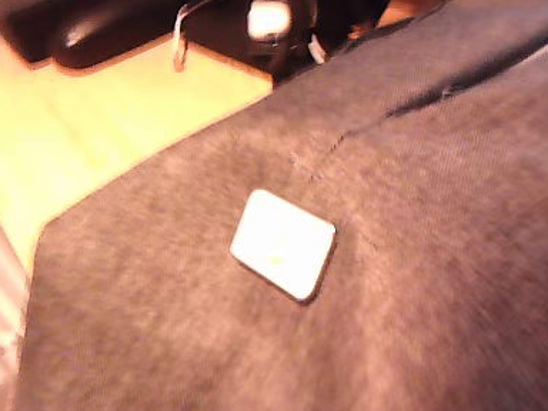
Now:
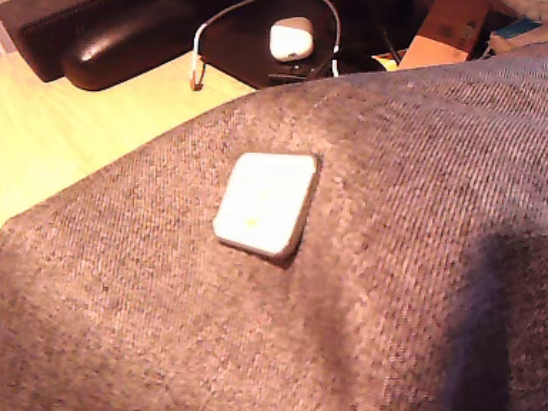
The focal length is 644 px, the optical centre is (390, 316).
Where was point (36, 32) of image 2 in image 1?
[21, 20]
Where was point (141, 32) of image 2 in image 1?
[124, 18]
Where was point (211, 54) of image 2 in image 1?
[191, 36]
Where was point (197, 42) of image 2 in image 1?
[179, 28]
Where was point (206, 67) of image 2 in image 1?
[187, 50]
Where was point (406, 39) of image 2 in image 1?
[378, 14]
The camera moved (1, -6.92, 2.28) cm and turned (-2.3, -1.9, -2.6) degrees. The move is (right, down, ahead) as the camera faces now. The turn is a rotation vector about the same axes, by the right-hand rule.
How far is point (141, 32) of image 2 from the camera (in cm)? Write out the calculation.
Match in image 1: (124, 18)
Lens distortion: small
Corrected for the turn = (124, 18) rotated by (2.3, 1.9, 2.6) degrees = (158, -21)
Parallax in y = -21 - 32 = -53 px
Pixels from centre = -21 - 316 = -337 px
Depth = (focal length · move down - pixels from centre · move ahead) / parallax = (644 · (-6.92) - (-337) · 2.28) / (-53) = (-4456.48 - (-768.36)) / (-53) = -3688.12 / (-53) = 69.6 cm
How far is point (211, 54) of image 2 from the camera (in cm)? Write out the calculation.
Match in image 1: (191, 36)
Lens distortion: small
Corrected for the turn = (191, 36) rotated by (2.3, 1.9, 2.6) degrees = (224, -1)
Parallax in y = -1 - 54 = -55 px
Pixels from centre = -1 - 316 = -317 px
Depth = (focal length · move down - pixels from centre · move ahead) / parallax = (644 · (-6.92) - (-317) · 2.28) / (-55) = (-4456.48 - (-722.76)) / (-55) = -3733.72 / (-55) = 67.9 cm
